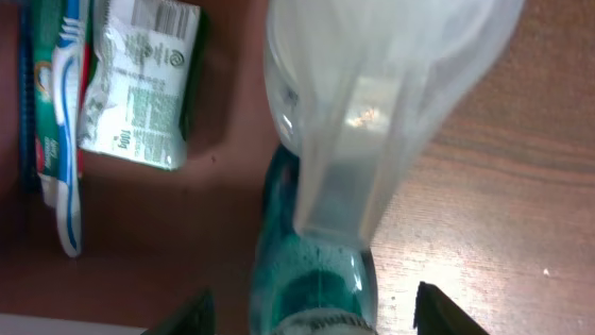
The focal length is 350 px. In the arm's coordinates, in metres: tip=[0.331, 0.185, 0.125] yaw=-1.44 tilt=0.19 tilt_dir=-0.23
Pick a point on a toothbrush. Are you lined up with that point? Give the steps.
Toothbrush: at (68, 52)
Spot straight below the gripper: (290, 183)
Gap right in the image ~ -0.107 m
Gap up in the image ~ 0.076 m
Image right, in the arm's axes = (cos(yaw), sin(yaw)) = (cos(-1.44), sin(-1.44)) = (0.130, -0.991)
Image up, in the arm's axes = (-sin(yaw), cos(yaw)) = (0.991, 0.130)
Move = gap right * image right + gap up * image up = -0.107 * (0.130, -0.991) + 0.076 * (0.991, 0.130) = (0.061, 0.116) m
New position = tip + move = (0.331, 0.185) + (0.061, 0.116) = (0.392, 0.301) m
Distance to move = sqrt(0.061**2 + 0.116**2) = 0.131 m
Lined up (within 0.02 m)? 0.131 >= 0.02, so no
